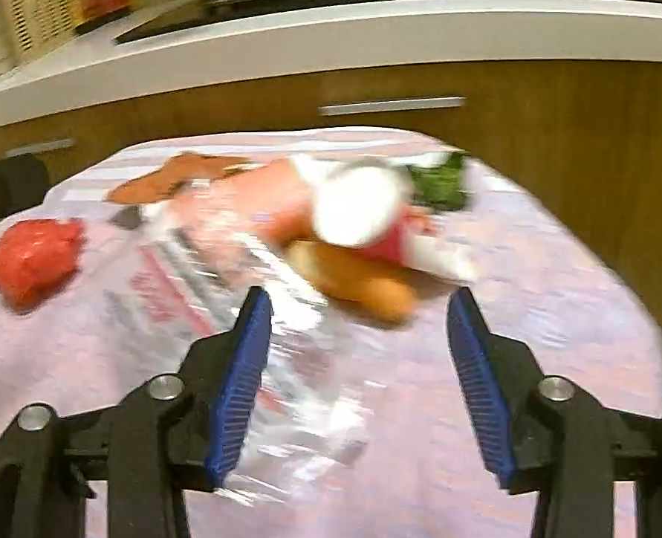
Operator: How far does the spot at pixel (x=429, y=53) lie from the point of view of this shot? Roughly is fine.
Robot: Approx. 16 inches.
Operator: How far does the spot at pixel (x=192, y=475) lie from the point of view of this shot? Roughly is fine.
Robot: Approx. 3 inches.
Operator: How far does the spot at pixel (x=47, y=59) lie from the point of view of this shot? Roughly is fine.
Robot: Approx. 23 inches.
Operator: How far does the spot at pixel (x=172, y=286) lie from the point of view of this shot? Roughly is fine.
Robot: Approx. 8 inches.
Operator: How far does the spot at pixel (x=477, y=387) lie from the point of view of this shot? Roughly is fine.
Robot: Approx. 4 inches.
